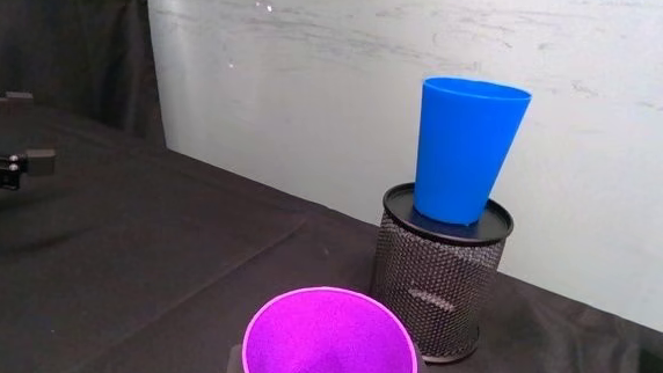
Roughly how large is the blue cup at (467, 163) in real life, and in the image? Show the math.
Physical size ≈ 9.4 cm
Edges: (459, 224), (478, 82)
Size in the image = √((478 - 459)² + (224 - 82)²) = 143 px
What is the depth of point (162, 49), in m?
0.989
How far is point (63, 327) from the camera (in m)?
0.308
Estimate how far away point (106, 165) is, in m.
0.568
